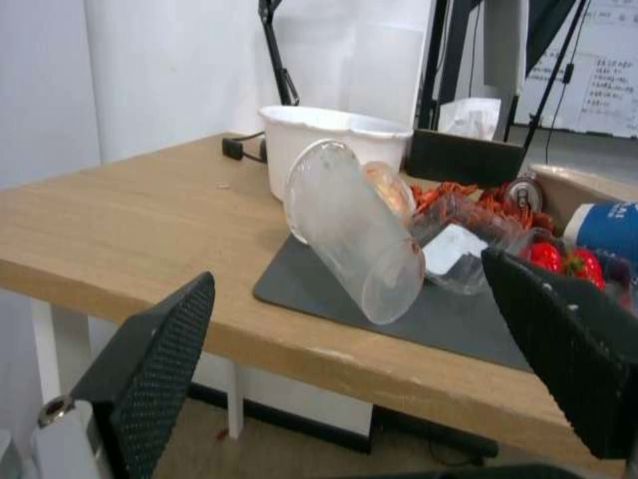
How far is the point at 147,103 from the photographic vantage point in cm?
90.5

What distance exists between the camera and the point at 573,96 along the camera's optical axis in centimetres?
218.3

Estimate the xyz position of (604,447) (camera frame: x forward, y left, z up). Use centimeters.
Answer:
(6.9, -6.1, -3.2)

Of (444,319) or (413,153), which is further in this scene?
(413,153)

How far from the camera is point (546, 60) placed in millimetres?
2162

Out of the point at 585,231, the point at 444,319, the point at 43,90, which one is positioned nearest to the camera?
the point at 444,319

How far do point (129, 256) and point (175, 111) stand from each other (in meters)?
0.708

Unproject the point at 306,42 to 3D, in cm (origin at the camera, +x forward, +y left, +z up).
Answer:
(78.0, 3.0, 36.9)

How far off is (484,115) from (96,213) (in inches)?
27.99

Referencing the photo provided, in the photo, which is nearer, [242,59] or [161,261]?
[161,261]

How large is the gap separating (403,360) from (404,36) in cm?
62.7

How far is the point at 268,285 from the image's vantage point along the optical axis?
274mm

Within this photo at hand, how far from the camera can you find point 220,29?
0.811m

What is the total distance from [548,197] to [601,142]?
2.775m

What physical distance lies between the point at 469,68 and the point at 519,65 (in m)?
1.186

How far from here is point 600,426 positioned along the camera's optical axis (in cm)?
6.9

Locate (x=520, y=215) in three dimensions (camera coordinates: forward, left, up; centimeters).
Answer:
(44.4, -27.9, 3.2)

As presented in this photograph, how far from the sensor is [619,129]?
7.219ft

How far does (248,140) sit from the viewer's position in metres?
0.794

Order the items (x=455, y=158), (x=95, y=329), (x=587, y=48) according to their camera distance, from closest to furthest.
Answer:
(x=455, y=158) → (x=95, y=329) → (x=587, y=48)

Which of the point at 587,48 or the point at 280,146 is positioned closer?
the point at 280,146

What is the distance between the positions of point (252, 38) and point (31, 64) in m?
0.499

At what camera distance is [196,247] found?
31.8cm
